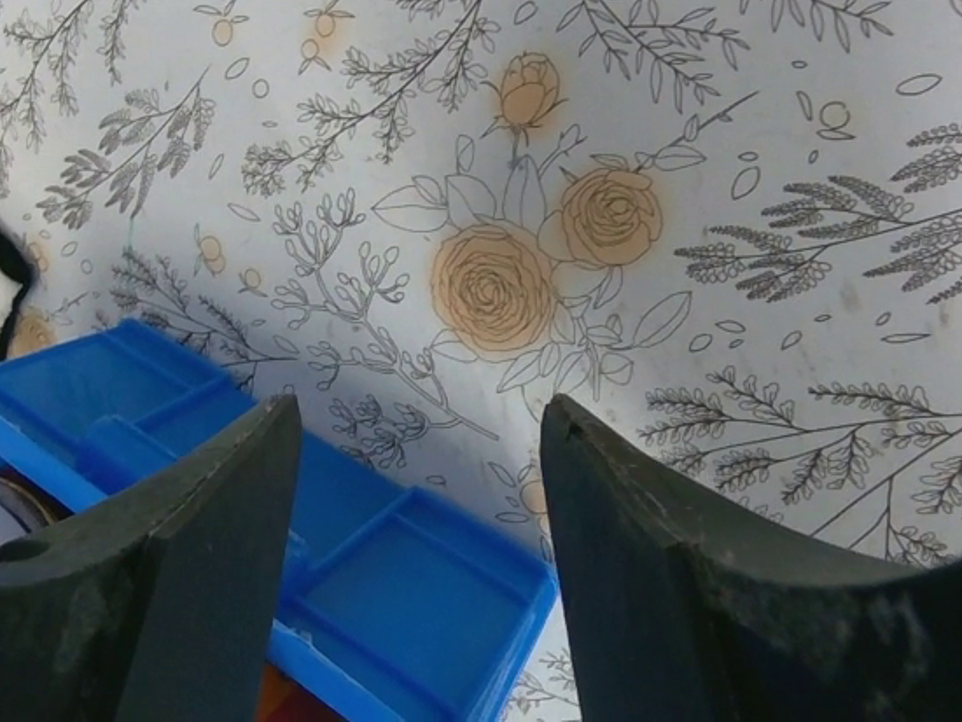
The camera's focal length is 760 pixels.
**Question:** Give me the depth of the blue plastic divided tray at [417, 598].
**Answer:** 20.4 centimeters

